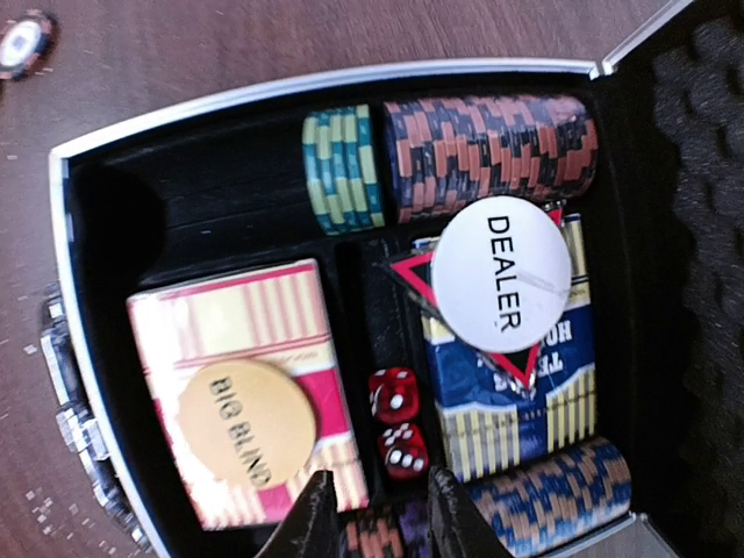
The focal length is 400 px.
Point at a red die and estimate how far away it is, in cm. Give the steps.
Location: (393, 388)
Edges: (389, 369), (398, 423)
Size in the image = sqrt((398 - 389)^2 + (423 - 369)^2) = 55 px
Actual size ≈ 2.0 cm
Depth = focal length * actual size / size in the image = 400 * 2.0 / 55 = 14.5 cm
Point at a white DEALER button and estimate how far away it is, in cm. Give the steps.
Location: (502, 260)
Edges: (501, 197), (501, 352)
Size in the image = 352 - 197 = 155 px
Actual size ≈ 4.7 cm
Depth = focal length * actual size / size in the image = 400 * 4.7 / 155 = 12.1 cm
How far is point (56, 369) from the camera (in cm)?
12.4
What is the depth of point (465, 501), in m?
0.072
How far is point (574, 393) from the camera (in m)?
0.135
